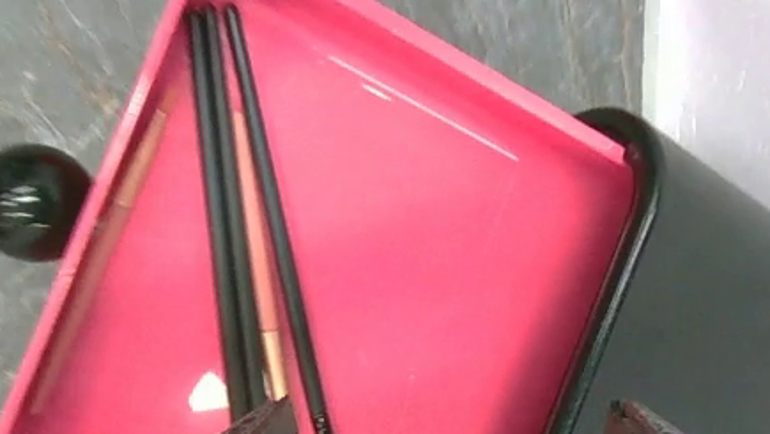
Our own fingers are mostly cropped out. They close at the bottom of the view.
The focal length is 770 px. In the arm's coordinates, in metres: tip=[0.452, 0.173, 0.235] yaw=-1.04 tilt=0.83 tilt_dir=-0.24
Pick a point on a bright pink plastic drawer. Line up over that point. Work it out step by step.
Bright pink plastic drawer: at (459, 193)
Going straight down, the gripper lands at: (230, 288)
Gap right in the picture: about 0.074 m
Gap up in the picture: about 0.024 m
Picture right, in the arm's axes = (cos(yaw), sin(yaw)) = (cos(-1.04), sin(-1.04)) = (0.506, -0.862)
Picture up, in the arm's axes = (-sin(yaw), cos(yaw)) = (0.862, 0.506)
Move = gap right * picture right + gap up * picture up = 0.074 * (0.506, -0.862) + 0.024 * (0.862, 0.506) = (0.058, -0.052) m
Target = tip + move = (0.452, 0.173) + (0.058, -0.052) = (0.510, 0.121) m
Length of the move = sqrt(0.058^2 + (-0.052)^2) = 0.078 m
Lined up already (within 0.02 m)? 0.078 >= 0.02, so no
